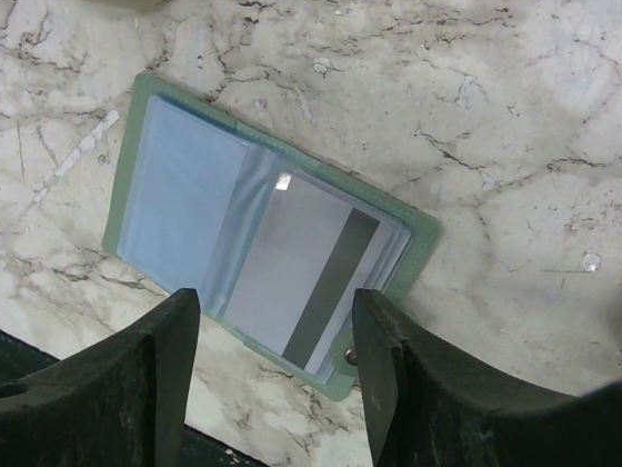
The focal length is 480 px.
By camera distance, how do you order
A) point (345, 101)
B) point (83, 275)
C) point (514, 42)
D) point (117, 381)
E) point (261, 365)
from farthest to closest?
point (83, 275) > point (261, 365) > point (345, 101) > point (514, 42) > point (117, 381)

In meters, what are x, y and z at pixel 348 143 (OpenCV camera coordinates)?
(0.016, -0.038, 0.207)

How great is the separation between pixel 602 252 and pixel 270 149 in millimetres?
138

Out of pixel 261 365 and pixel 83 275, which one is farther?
pixel 83 275

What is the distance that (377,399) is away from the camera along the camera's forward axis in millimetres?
113

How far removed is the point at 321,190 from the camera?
20.7cm

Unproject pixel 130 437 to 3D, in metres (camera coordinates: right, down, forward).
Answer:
(-0.033, 0.037, 0.085)

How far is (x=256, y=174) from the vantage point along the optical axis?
0.215m

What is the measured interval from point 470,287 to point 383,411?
4.36 inches

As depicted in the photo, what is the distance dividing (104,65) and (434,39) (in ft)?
0.542

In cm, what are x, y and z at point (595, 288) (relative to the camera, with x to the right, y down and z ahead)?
(10.8, 2.1, 18.4)

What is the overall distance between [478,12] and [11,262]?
1.025 ft

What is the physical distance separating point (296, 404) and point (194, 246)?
9.8cm

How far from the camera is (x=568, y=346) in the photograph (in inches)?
7.59

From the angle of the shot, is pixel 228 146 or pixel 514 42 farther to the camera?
pixel 228 146

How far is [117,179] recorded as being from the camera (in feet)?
0.824

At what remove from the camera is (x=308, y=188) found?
20.9 centimetres

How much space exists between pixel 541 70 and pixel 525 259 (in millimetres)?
71

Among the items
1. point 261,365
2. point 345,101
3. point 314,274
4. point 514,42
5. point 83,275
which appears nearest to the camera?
point 514,42

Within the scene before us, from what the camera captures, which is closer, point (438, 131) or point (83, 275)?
point (438, 131)

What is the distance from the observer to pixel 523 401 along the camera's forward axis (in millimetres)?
63

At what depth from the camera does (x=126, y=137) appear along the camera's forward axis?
0.789 feet

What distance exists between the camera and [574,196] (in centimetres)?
17.9
